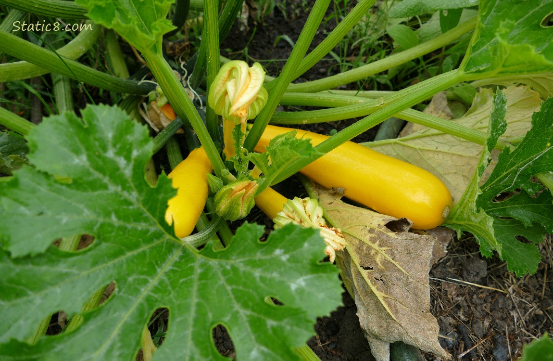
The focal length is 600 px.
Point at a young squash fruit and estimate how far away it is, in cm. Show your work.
Pixel: (376, 180)
Opposite edges: (263, 133), (449, 210)
Apparent span = sqrt((449 - 263)**2 + (210 - 133)**2) = 201 px
Physical span ~ 18.6 cm
Distance from the camera = focal length * physical span / apparent span = 600 * 18.6 / 201 = 55.5 cm
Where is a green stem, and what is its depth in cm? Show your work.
Pixel: (365, 109)
Opposite edges: (281, 103), (505, 143)
Apparent span = sqrt((505 - 281)**2 + (143 - 103)**2) = 228 px
Physical span ~ 20.6 cm
Distance from the camera = focal length * physical span / apparent span = 600 * 20.6 / 228 = 54.2 cm
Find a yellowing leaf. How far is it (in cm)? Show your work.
Pixel: (453, 148)
Opposite edges: (392, 156), (539, 99)
Apparent span = sqrt((539 - 392)**2 + (156 - 99)**2) = 158 px
Physical span ~ 15.5 cm
Distance from the camera = focal length * physical span / apparent span = 600 * 15.5 / 158 = 58.9 cm
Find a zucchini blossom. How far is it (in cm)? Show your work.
Pixel: (236, 98)
Opposite edges: (227, 158), (244, 61)
Apparent span = sqrt((244 - 227)**2 + (158 - 61)**2) = 98 px
Physical span ~ 7.2 cm
Distance from the camera = focal length * physical span / apparent span = 600 * 7.2 / 98 = 44.1 cm
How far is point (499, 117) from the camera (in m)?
0.483
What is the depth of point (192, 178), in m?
0.506
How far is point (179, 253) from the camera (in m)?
0.421
